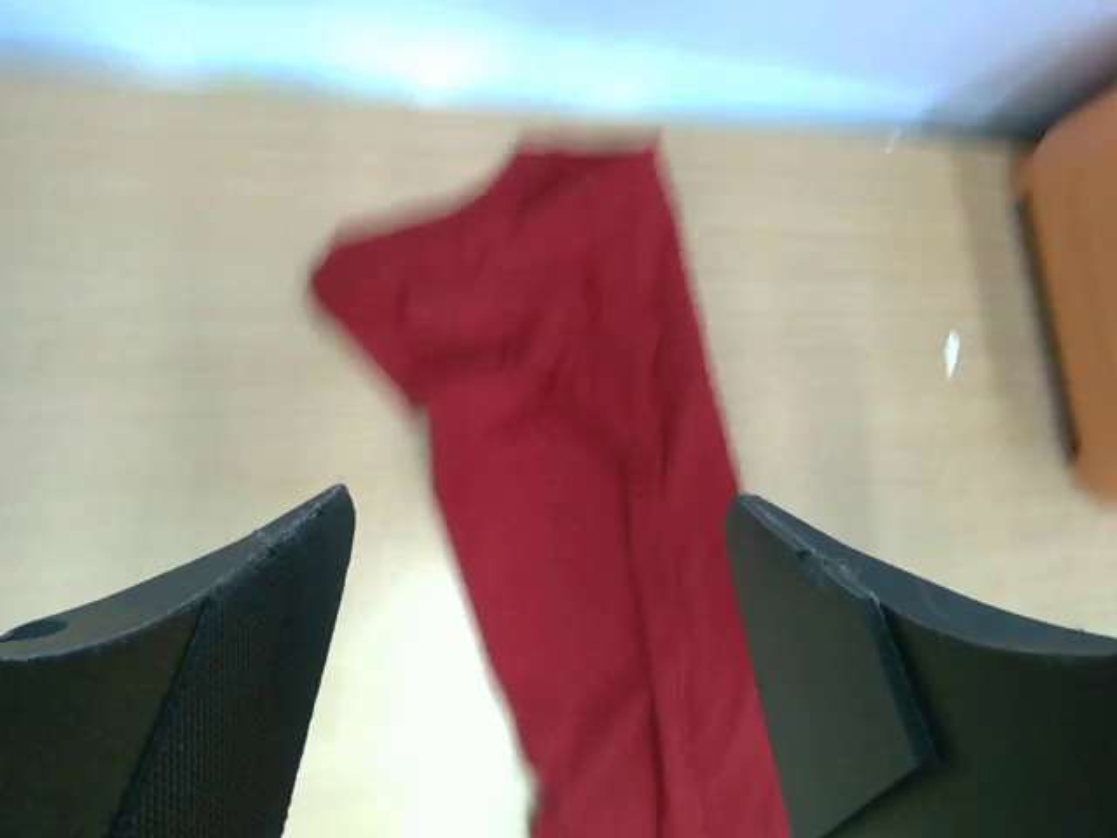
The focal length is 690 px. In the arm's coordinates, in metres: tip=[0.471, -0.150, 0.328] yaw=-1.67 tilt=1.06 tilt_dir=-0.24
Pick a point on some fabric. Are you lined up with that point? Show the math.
Fabric: pixel (529, 313)
Where the gripper would land if it went straight down: (436, 527)
Error right in the picture ≈ 0.059 m
Error up in the picture ≈ 0.147 m
Picture right, in the arm's axes = (cos(yaw), sin(yaw)) = (cos(-1.67), sin(-1.67)) = (-0.099, -0.995)
Picture up, in the arm's axes = (-sin(yaw), cos(yaw)) = (0.995, -0.099)
Move = error right · picture right + error up · picture up = 0.059 · (-0.099, -0.995) + 0.147 · (0.995, -0.099) = (0.140, -0.073) m
Target = tip + move = (0.471, -0.150) + (0.140, -0.073) = (0.611, -0.223) m
Distance to move = √(0.140² + (-0.073)²) = 0.158 m
Lined up (within 0.02 m)? 0.158 ≥ 0.02, so no
